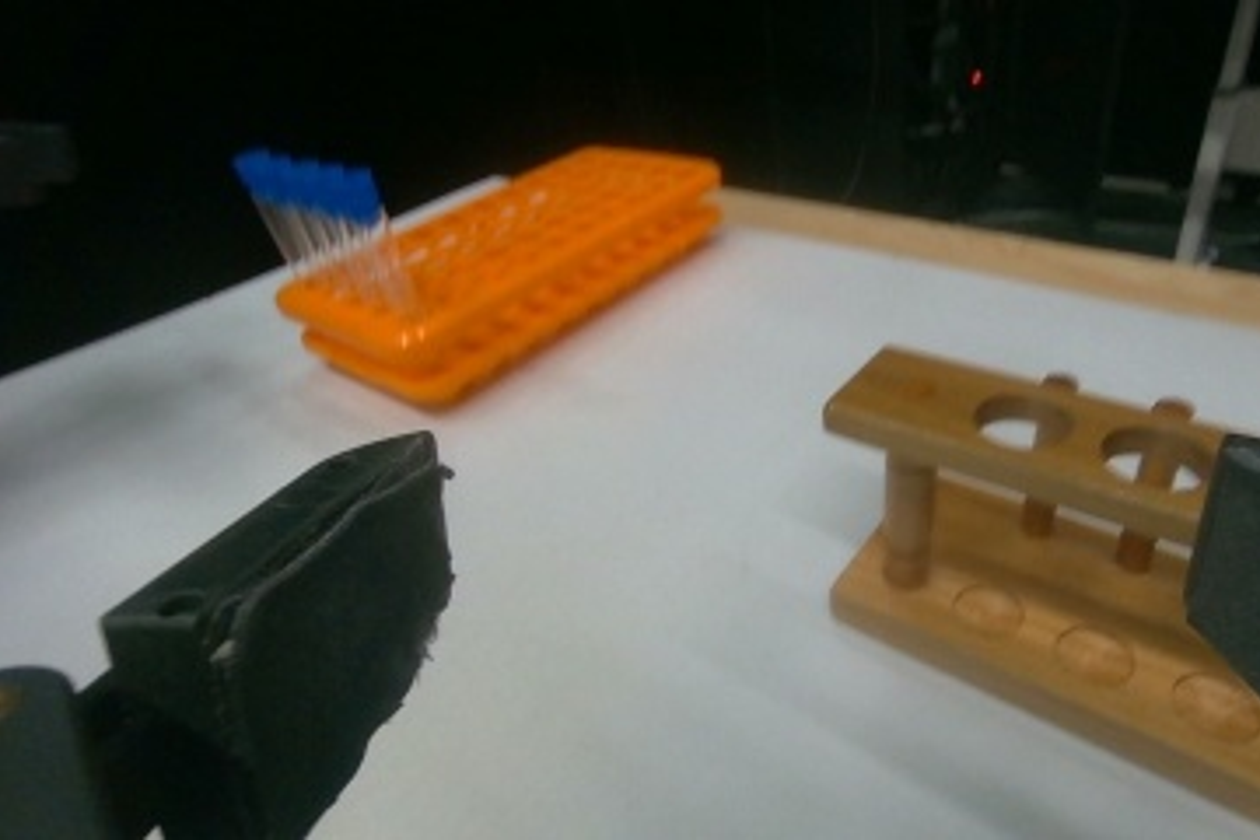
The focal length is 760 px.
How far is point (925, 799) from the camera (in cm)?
19.5
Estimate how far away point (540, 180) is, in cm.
49.8
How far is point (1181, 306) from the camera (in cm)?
41.1
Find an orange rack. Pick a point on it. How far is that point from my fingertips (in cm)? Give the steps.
Where the fingertips would meet: pixel (797, 463), depth ≈ 11.2 cm
Orange rack: pixel (533, 253), depth ≈ 39.7 cm
Forward = object depth − fingertip depth = 39.7 − 11.2 = 28.5 cm
Right of the fingertips ≈ -11.5 cm
Down from the fingertips ≈ -9.3 cm
Total distance = √(forward² + right² + down²) = √(28.5² + (-11.5)² + (-9.3)²) = 32.1 cm
